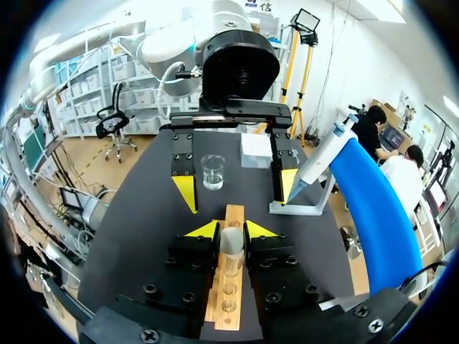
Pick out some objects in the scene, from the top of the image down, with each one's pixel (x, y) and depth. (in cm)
1. white storage bin: [140, 69]; 135.0 cm
2. white storage bin: [121, 72]; 128.3 cm
3. white storage bin: [144, 97]; 158.3 cm
4. white storage bin: [127, 97]; 157.6 cm
5. yellow tripod: [296, 112]; 175.7 cm
6. white storage bin: [145, 123]; 180.5 cm
7. black office chair: [112, 125]; 134.4 cm
8. yellow tripod: [262, 127]; 182.0 cm
9. white storage bin: [132, 127]; 187.5 cm
10. white storage bin: [256, 152]; 48.8 cm
11. glass beaker: [212, 165]; 41.5 cm

